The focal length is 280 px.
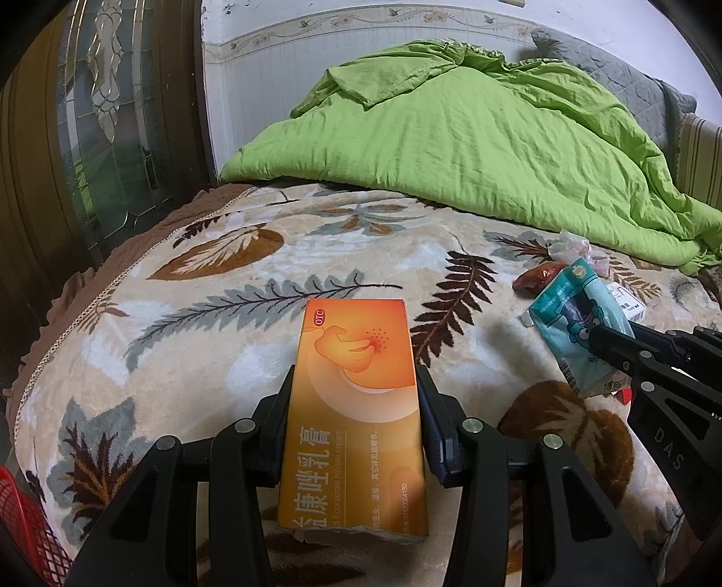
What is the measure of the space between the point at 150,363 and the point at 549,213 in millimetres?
557

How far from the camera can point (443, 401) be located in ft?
0.29

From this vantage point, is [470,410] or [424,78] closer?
[470,410]

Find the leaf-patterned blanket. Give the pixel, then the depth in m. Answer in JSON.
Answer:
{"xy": [225, 288], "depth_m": 0.250}

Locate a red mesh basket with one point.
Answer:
[22,528]

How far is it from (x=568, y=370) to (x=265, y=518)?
0.608ft

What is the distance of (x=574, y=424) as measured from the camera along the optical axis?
0.13 metres

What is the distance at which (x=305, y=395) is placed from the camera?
9.0cm

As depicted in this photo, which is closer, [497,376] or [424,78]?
[497,376]

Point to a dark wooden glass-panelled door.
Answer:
[104, 112]

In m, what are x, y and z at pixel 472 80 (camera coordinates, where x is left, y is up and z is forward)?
(-0.250, 0.480, 0.452)

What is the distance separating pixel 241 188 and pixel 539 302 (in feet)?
1.84

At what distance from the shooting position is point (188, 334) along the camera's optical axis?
0.20 metres

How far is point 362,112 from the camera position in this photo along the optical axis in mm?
459

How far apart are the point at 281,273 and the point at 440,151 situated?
1.147 ft

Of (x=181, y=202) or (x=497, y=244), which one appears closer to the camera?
(x=497, y=244)

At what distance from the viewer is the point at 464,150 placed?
41.6 cm

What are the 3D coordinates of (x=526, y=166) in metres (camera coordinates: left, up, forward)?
(-0.316, 0.243, 0.423)

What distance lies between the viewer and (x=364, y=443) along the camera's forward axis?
0.259 feet

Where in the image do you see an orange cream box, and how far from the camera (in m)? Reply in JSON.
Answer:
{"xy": [356, 406], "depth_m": 0.089}

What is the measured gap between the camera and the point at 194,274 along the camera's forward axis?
0.894ft
